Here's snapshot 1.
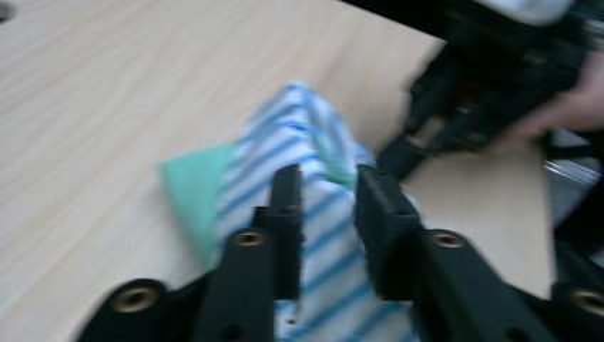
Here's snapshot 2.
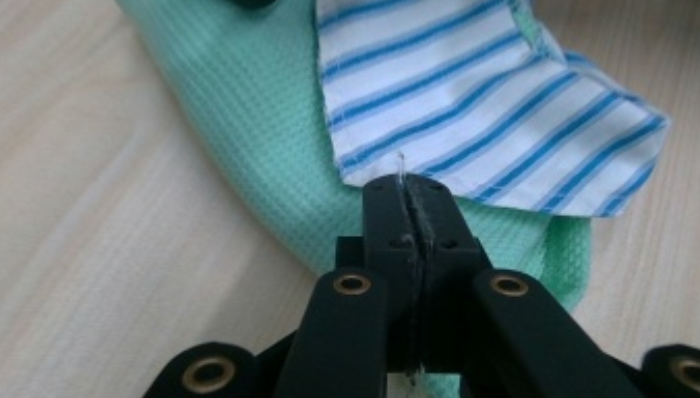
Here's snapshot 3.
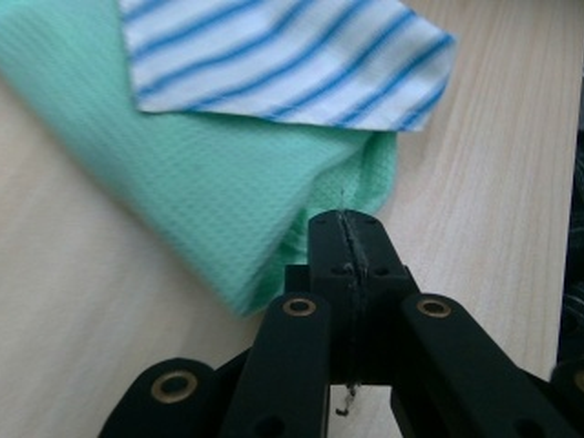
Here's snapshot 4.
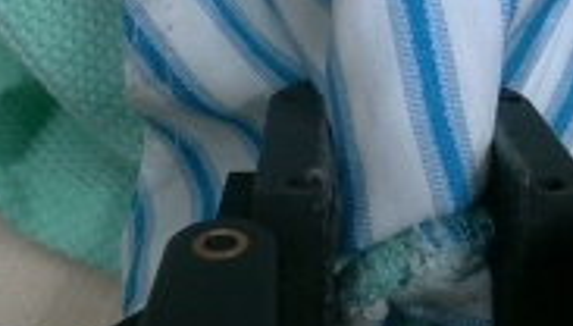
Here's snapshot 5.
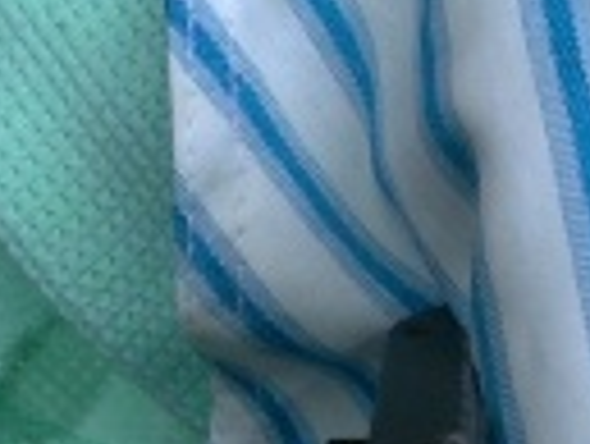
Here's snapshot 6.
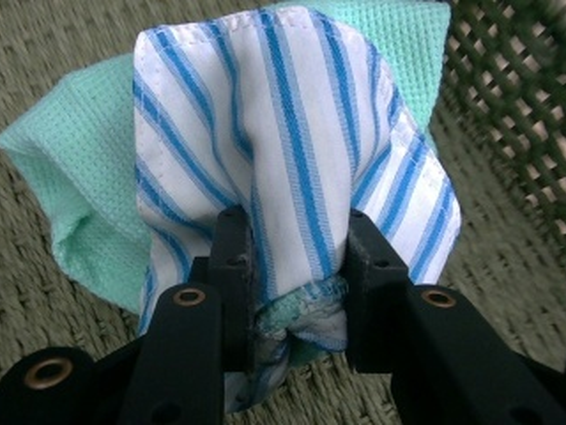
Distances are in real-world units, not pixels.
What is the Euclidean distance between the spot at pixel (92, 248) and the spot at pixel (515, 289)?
about 17.8 centimeters
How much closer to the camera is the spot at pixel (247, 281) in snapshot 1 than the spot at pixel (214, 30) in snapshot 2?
6.9 centimeters
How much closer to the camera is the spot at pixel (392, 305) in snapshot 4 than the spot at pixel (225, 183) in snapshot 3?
4.0 centimeters
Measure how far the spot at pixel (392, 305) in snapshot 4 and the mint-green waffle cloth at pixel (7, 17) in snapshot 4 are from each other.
about 7.4 centimeters
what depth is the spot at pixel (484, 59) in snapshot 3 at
about 18.4 centimeters
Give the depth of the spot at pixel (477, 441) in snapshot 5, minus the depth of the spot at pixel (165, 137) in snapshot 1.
-14.9 centimeters
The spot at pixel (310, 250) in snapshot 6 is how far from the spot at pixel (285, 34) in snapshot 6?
about 4.8 centimeters
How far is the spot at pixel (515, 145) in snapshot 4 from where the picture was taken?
about 8.2 centimeters
